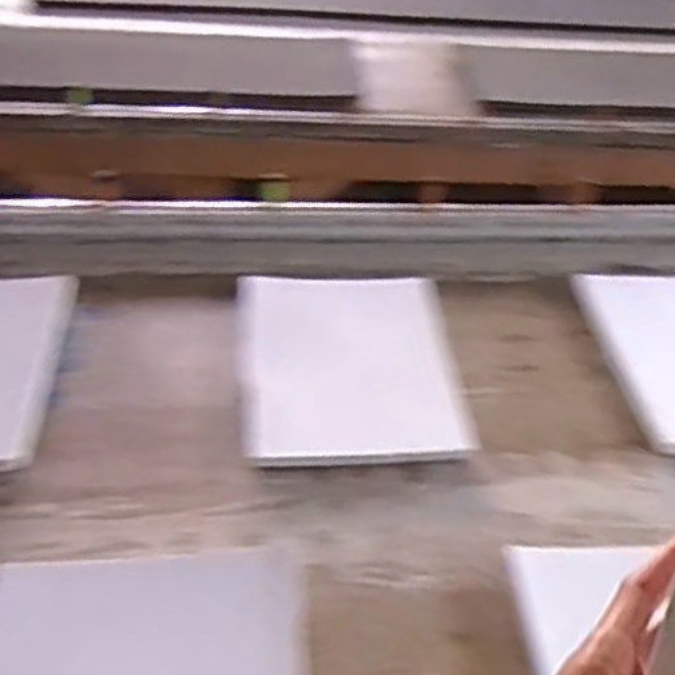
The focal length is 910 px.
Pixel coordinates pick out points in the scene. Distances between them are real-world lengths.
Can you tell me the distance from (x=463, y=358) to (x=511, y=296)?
145mm

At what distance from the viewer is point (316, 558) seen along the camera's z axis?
71.2 centimetres

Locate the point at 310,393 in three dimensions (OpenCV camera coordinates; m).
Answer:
(-0.023, 0.050, 0.839)

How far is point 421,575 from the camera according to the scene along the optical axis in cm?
69.8

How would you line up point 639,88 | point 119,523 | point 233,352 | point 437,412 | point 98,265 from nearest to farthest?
1. point 119,523
2. point 437,412
3. point 233,352
4. point 98,265
5. point 639,88

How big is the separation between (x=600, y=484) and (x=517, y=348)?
192 mm

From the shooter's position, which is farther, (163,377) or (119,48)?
(119,48)

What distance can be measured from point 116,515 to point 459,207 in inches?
22.19

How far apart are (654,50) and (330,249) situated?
1.076 metres

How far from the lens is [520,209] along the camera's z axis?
110.6 cm

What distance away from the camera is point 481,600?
680 millimetres

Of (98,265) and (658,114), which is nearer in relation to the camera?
(98,265)

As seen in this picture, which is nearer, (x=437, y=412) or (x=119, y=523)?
(x=119, y=523)

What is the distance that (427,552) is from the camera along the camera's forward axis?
2.335ft

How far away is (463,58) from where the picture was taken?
68.99 inches

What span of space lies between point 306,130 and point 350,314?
0.577 metres

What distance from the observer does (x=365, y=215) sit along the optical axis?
1.084 metres

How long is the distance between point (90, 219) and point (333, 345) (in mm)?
367

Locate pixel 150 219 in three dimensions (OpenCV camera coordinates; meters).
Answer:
(-0.217, -0.139, 1.079)

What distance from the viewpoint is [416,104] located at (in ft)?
5.137

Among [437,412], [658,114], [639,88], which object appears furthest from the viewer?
[639,88]

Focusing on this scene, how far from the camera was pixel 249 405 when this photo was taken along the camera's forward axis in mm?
826

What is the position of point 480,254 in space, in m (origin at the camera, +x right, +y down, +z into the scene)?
(0.166, -0.096, 1.041)
